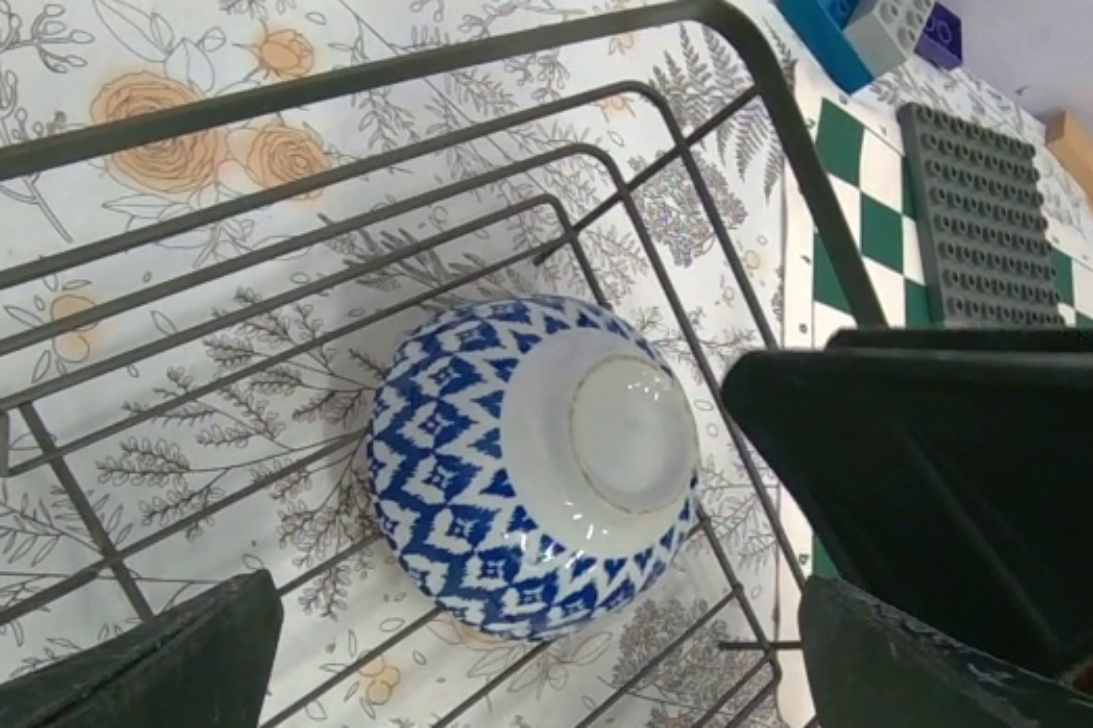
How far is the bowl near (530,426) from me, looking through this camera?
246 millimeters
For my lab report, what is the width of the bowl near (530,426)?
96 millimeters
